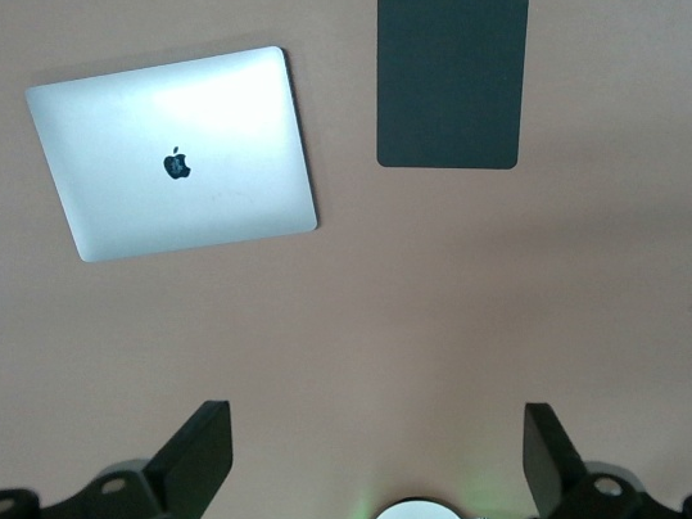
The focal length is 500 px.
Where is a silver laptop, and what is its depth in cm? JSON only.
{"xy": [175, 157], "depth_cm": 58.1}
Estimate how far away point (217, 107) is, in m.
0.564
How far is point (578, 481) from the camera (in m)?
0.112
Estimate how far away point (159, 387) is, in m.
0.670
